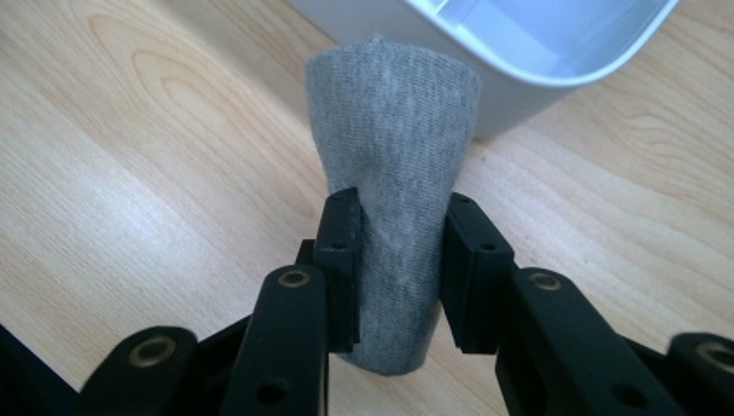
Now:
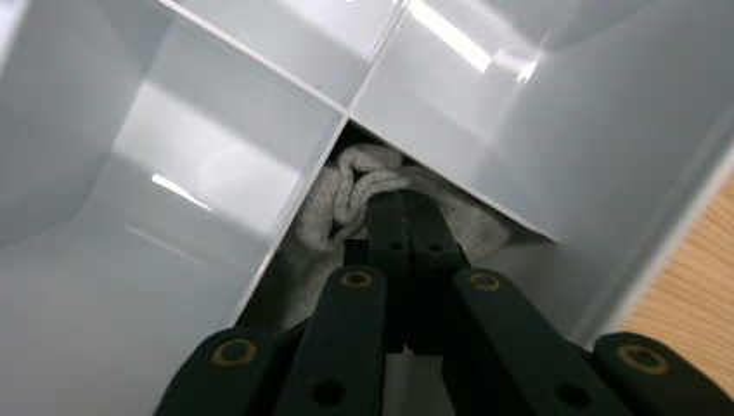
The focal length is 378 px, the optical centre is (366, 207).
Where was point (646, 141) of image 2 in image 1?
out of view
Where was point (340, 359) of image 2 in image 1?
on the gripper
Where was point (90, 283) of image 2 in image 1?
[334, 16]
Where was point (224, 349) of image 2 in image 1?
on the gripper
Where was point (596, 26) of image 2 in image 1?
out of view
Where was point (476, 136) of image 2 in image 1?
[570, 22]
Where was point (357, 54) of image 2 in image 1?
out of view
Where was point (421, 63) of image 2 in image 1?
out of view
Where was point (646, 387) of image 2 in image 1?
on the gripper
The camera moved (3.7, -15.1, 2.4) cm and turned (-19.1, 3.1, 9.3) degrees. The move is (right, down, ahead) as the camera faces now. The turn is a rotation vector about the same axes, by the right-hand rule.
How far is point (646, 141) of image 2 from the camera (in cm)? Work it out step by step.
In image 1: out of view, so can't triangulate
Depth by eye: about 8.3 cm
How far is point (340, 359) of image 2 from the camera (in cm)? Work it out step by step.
In image 1: it moves with the camera, so can't triangulate
Depth by eye: about 5.1 cm
